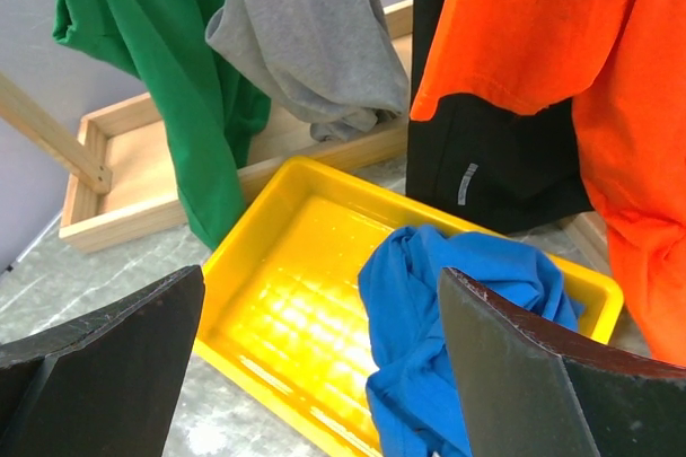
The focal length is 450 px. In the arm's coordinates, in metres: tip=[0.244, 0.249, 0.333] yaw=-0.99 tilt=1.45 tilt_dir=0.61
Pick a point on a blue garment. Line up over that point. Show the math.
Blue garment: at (413, 402)
Spot straight below the gripper: (419, 415)
Gap right in the image ≈ -0.004 m
Gap up in the image ≈ 0.011 m
Image right, in the arm's axes = (cos(yaw), sin(yaw)) = (cos(-0.99), sin(-0.99)) = (0.549, -0.836)
Image up, in the arm's axes = (-sin(yaw), cos(yaw)) = (0.836, 0.549)
Move = gap right × image right + gap up × image up = -0.004 × (0.549, -0.836) + 0.011 × (0.836, 0.549) = (0.007, 0.009) m
New position = tip + move = (0.244, 0.249) + (0.007, 0.009) = (0.251, 0.258) m
Length of the move = √(0.007² + 0.009²) = 0.011 m
Lined up to begin with (within 0.02 m)? 0.011 < 0.02, so yes
